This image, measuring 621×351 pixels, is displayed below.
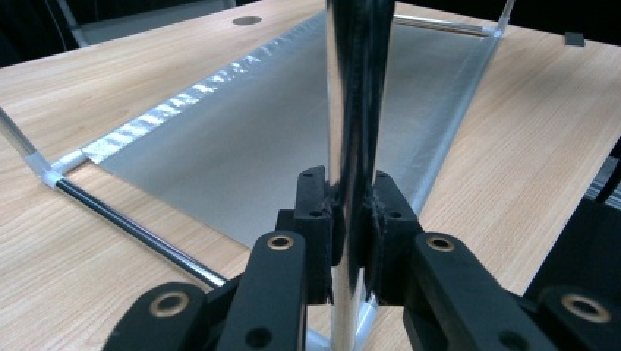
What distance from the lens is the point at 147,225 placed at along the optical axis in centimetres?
21.5

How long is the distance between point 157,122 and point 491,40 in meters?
0.443

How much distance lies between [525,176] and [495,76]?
0.561ft

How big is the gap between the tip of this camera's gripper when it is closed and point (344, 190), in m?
0.032

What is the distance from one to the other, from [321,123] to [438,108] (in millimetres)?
117

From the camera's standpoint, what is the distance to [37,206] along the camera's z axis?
232 millimetres

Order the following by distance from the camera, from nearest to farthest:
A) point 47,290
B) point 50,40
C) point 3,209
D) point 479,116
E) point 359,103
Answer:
1. point 359,103
2. point 47,290
3. point 3,209
4. point 479,116
5. point 50,40

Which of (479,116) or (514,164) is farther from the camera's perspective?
(479,116)

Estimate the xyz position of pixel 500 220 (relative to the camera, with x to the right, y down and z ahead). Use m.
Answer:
(0.125, 0.029, 0.209)

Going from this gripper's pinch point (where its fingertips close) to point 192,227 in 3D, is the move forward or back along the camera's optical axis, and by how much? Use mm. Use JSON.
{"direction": "forward", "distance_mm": 102}

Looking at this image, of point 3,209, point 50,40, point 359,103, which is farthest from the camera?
point 50,40

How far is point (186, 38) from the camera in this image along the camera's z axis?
48.9 centimetres

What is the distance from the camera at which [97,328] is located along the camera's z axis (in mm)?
165

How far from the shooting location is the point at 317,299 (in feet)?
0.267

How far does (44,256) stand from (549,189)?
344mm

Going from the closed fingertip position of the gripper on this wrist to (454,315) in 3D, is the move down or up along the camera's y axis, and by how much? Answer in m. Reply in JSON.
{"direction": "down", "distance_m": 0.021}

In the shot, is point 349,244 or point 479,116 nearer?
point 349,244

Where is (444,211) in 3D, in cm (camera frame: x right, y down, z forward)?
(9.1, 2.4, 21.6)

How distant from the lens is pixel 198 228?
212mm

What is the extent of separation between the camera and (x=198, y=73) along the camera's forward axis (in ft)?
1.287

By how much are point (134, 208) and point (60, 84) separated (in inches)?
10.76

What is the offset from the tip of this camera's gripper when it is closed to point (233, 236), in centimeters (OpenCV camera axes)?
(-6.0, 3.7, 9.5)

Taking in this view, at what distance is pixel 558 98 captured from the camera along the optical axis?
31.9cm

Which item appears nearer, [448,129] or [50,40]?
[448,129]

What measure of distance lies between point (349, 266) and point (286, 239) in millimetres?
23

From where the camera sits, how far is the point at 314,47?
0.438 m

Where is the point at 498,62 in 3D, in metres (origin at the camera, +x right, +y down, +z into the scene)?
(0.230, -0.140, 0.387)
